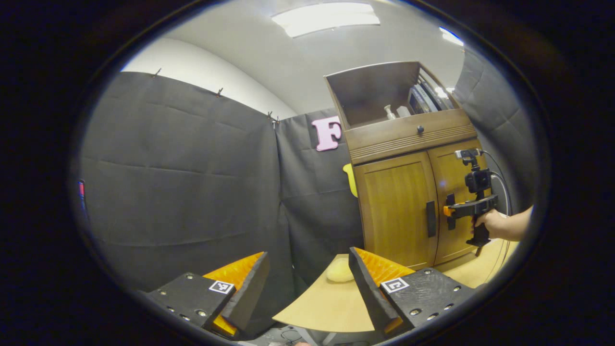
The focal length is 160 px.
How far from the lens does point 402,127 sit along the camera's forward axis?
52.0 centimetres

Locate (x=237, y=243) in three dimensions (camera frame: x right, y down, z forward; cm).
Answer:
(-49.9, 55.5, 91.8)

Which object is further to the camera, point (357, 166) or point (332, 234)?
point (332, 234)

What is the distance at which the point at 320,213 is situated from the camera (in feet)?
4.134

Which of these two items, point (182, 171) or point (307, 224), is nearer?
point (182, 171)

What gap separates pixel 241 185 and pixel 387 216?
104.5 cm

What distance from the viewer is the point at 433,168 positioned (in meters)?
0.441

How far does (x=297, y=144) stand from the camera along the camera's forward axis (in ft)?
4.823

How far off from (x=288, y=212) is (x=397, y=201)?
3.463 feet

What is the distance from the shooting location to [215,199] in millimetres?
923

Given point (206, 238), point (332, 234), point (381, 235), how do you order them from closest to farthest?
1. point (381, 235)
2. point (206, 238)
3. point (332, 234)

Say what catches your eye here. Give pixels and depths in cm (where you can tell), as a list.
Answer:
- open shelf (385, 96): 86.6 cm
- wooden shoe cabinet (408, 144): 50.0 cm
- knob (420, 129): 46.8 cm
- dark vertical handle (431, 218): 40.9 cm
- light wooden table (331, 302)

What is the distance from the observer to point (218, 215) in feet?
2.958

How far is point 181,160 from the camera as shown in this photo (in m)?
0.780

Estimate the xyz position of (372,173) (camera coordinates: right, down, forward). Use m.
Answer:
(0.249, -0.005, 0.552)

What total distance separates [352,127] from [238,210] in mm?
1105

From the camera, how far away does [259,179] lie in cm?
131.0

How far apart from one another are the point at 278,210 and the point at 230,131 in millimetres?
928
